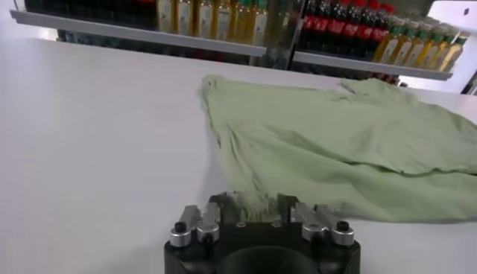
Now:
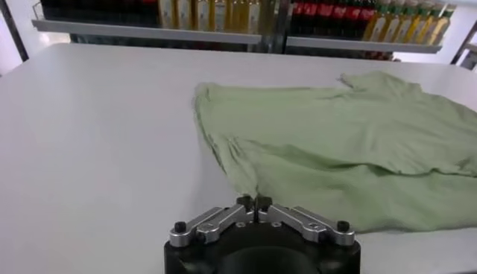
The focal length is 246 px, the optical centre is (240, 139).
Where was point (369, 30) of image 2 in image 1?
[379, 51]
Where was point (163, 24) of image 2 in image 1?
[160, 27]
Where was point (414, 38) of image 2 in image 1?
[424, 63]
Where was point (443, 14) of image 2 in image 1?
[456, 41]
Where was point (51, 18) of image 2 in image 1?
[34, 10]
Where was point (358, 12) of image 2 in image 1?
[370, 31]
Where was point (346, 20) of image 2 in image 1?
[357, 39]
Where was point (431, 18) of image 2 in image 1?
[444, 44]
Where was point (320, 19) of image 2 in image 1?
[331, 36]
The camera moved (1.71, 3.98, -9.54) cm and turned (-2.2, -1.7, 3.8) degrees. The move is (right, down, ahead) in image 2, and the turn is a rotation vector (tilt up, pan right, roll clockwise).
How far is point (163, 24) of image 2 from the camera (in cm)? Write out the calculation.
Match in image 1: (160, 27)
Lens distortion: small
With the camera's turn undone = (160, 27) rotated by (2.2, 1.7, -3.8) degrees = (159, 22)
Shift in x = 159 - 163 = -4 px, too small to triangulate
Depth: about 96.3 cm
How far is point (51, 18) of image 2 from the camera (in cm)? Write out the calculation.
Match in image 1: (34, 10)
Lens distortion: small
With the camera's turn undone = (34, 10) rotated by (2.2, 1.7, -3.8) degrees = (34, 15)
Shift in x = 34 - 51 = -17 px
Pixels from centre = 34 - 240 = -206 px
Depth = (focal length * move right - pixels from centre * move ahead) / shift = (246 * 1.71 - (-206) * (-9.54)) / (-17) = (420.66 - 1965.24) / (-17) = -1544.58 / (-17) = 90.9 cm
